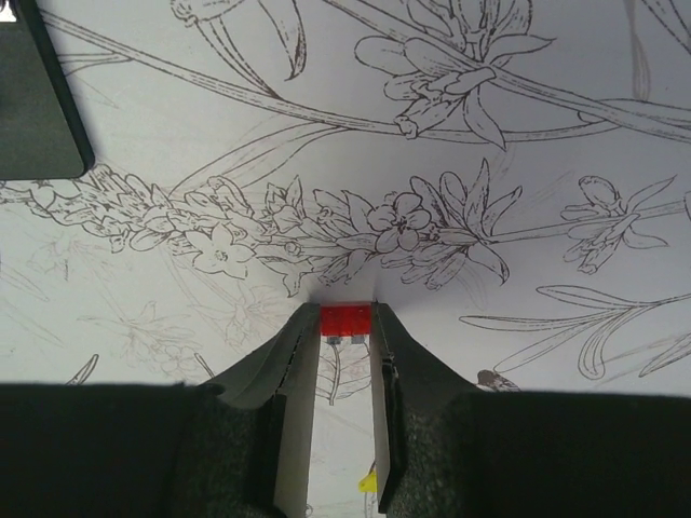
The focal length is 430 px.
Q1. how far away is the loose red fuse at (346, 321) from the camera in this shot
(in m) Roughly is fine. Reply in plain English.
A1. In this image, the depth of the loose red fuse at (346, 321) is roughly 0.15 metres.

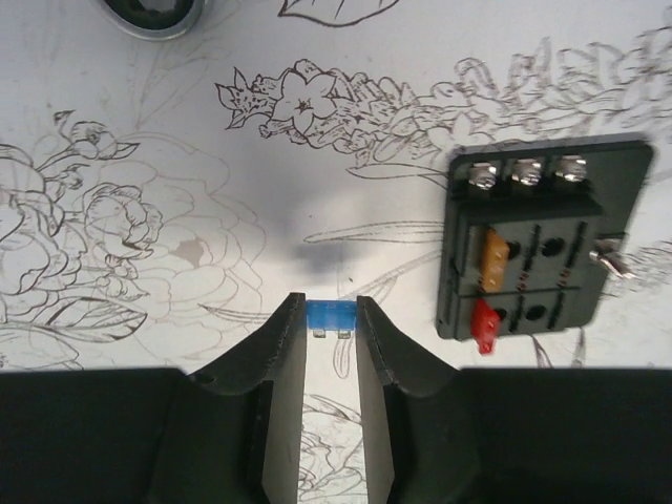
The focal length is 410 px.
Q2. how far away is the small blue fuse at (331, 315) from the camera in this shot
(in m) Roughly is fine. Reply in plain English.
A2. In this image, the depth of the small blue fuse at (331, 315) is roughly 0.15 metres.

